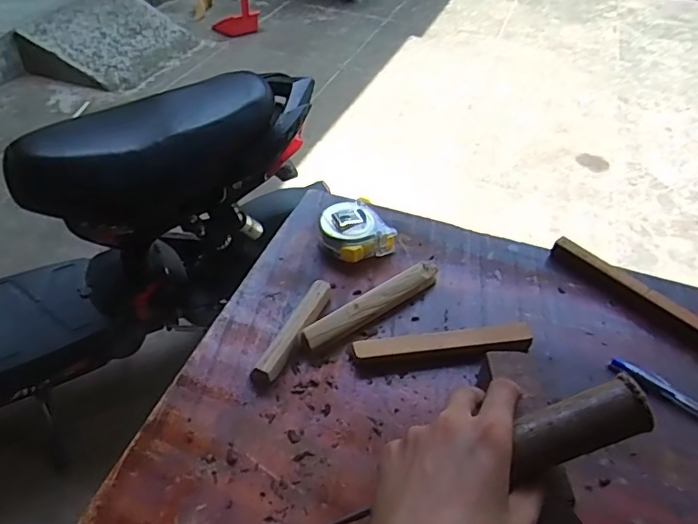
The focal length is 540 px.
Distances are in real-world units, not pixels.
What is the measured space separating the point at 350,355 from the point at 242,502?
0.467ft

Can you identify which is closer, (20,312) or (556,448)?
(556,448)

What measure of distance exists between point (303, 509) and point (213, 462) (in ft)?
0.244

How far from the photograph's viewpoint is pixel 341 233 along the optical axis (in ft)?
1.755

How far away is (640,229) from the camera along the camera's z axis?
232.1 cm

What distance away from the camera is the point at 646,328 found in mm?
510

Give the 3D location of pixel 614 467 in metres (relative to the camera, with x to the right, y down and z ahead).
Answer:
(0.200, 0.154, 0.401)

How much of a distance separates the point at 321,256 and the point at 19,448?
3.853ft

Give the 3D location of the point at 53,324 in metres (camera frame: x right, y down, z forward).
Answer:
(-0.687, 0.144, 1.257)

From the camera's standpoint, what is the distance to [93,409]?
139.1 centimetres

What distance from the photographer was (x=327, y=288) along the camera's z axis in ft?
1.617

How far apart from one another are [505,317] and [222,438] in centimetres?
27.0

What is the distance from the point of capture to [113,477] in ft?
1.252

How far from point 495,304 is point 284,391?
0.215m

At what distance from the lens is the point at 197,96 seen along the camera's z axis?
112.9cm

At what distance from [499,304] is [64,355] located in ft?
3.611

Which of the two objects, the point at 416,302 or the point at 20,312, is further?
the point at 20,312

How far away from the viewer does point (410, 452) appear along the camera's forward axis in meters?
0.304

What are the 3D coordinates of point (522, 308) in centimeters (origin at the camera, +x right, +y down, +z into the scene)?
(16.5, 4.4, 50.6)

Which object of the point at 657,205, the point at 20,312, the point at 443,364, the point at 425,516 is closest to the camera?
the point at 425,516

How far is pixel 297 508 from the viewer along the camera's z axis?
37.1 cm

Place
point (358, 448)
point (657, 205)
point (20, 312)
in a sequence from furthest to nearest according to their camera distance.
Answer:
point (657, 205), point (20, 312), point (358, 448)

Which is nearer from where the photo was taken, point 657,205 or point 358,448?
point 358,448
